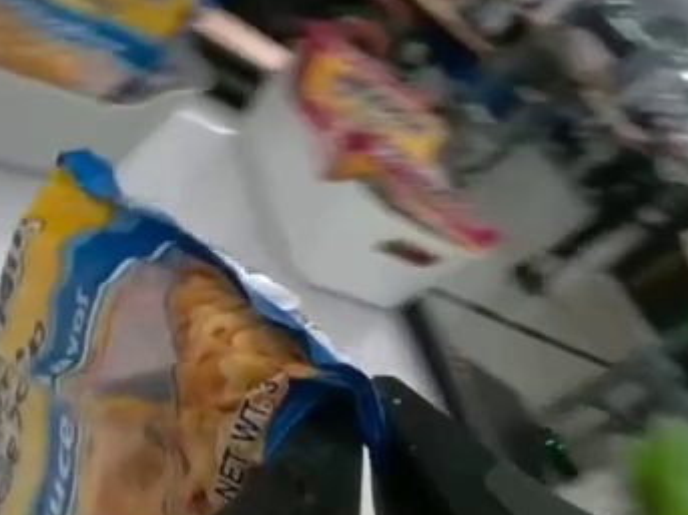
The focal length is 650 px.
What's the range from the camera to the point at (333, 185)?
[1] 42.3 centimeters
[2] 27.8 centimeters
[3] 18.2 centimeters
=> 1
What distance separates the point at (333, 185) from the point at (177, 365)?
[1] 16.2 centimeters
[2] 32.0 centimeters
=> 2
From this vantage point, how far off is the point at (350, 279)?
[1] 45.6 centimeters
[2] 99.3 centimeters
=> 1
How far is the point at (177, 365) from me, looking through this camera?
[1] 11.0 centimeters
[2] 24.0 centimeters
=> 1
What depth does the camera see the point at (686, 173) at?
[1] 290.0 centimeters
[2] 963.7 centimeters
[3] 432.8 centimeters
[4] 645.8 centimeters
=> 3
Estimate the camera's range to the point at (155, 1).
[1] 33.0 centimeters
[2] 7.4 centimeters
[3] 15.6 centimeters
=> 1
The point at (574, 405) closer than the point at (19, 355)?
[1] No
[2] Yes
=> 1
